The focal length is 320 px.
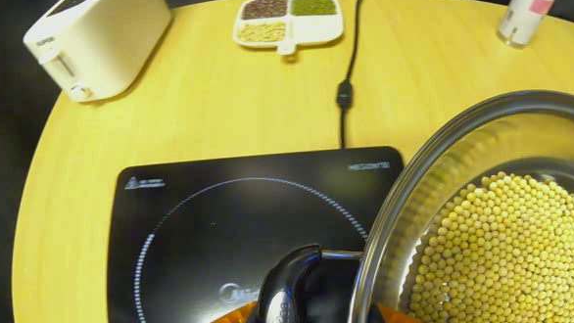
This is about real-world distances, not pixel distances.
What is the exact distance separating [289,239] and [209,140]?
16.9 centimetres

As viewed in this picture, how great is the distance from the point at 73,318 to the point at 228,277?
0.702ft

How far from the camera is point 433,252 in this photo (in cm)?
17.8

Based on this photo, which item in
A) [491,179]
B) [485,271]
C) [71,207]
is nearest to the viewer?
[485,271]

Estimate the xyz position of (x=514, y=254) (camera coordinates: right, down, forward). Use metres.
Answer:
(0.154, 0.071, 0.163)

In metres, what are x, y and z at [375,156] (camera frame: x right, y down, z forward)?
(0.077, -0.006, 0.264)

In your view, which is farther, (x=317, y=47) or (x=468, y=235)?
(x=317, y=47)

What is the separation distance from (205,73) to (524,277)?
1.406 ft

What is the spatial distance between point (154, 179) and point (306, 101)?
0.642 ft

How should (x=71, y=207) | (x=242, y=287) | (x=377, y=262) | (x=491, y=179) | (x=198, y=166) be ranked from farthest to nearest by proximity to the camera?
(x=71, y=207)
(x=198, y=166)
(x=242, y=287)
(x=491, y=179)
(x=377, y=262)

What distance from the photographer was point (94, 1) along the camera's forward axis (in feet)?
0.889

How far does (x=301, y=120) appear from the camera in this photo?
0.345 m

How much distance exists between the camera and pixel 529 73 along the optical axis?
0.364 meters

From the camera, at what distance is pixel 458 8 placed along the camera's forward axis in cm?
45.3

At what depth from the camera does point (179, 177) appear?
0.265 metres

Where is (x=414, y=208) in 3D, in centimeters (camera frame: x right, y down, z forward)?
(7.4, 3.1, 16.8)

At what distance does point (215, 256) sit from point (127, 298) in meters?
0.091

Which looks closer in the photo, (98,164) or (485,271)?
(485,271)

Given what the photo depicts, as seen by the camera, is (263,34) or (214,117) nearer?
(214,117)

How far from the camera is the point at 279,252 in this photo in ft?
0.758

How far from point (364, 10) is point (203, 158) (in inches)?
14.60

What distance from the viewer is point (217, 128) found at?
1.149 ft

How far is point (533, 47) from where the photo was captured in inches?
15.61
